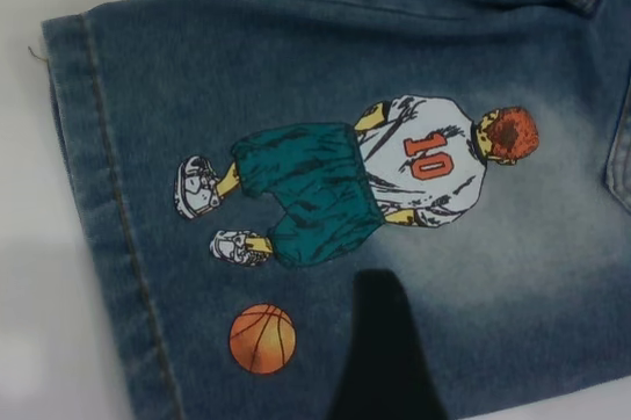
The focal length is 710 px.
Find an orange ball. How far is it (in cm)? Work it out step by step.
Pixel: (263, 333)
Edges: (262, 304), (262, 374)
Apparent size = 374 - 304 = 70 px
True size ≈ 2.5 cm
Distance = focal length * true size / apparent size = 710 * 2.5 / 70 = 25.4 cm
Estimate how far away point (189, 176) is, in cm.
27.2
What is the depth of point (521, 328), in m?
0.287
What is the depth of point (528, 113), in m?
0.302
